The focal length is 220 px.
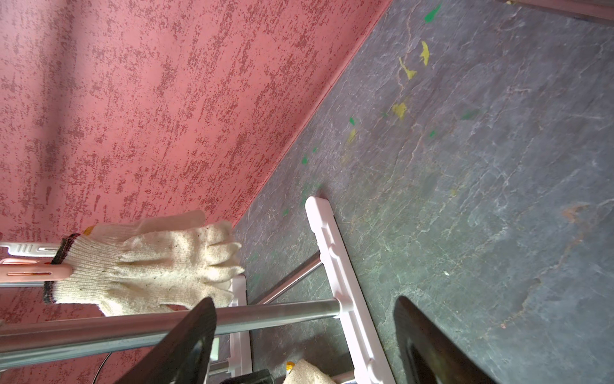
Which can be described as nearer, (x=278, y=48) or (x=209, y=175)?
(x=278, y=48)

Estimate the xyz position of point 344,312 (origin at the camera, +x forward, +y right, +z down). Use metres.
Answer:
(0.314, 0.061, 0.170)

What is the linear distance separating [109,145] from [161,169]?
112mm

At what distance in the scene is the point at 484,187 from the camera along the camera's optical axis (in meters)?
0.265

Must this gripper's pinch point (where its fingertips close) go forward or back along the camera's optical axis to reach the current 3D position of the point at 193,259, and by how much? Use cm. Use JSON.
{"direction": "forward", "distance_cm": 18.8}

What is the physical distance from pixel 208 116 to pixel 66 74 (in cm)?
23.9

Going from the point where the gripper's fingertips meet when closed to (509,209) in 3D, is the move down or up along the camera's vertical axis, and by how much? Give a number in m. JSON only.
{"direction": "up", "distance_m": 0.027}

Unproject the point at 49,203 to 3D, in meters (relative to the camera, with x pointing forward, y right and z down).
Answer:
(0.535, -0.633, 0.037)

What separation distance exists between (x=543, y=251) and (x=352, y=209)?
243 millimetres

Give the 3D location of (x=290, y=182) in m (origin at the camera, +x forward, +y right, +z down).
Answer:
(0.584, -0.036, -0.014)

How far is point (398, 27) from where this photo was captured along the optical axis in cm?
42.2

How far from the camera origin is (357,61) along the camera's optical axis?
490 mm

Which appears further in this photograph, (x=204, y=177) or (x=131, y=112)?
(x=204, y=177)

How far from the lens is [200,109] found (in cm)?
49.7

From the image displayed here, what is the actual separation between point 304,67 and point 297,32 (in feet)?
0.221

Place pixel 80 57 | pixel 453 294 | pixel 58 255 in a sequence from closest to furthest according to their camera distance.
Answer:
pixel 58 255 < pixel 453 294 < pixel 80 57

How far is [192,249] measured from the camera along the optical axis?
0.283 m

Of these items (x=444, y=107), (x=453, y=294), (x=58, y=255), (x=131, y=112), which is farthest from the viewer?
(x=131, y=112)

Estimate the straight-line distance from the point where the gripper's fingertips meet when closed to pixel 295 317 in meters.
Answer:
0.188

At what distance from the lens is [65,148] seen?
0.462 meters

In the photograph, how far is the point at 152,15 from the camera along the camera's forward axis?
37.0 cm

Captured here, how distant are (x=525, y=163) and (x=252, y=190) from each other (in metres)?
0.646

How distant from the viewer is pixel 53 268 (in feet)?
0.718

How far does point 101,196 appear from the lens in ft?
1.862

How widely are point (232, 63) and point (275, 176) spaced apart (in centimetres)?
29.6

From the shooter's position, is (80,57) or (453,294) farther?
(80,57)

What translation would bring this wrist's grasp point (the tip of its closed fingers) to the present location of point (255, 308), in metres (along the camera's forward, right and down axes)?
(0.140, -0.052, 0.072)
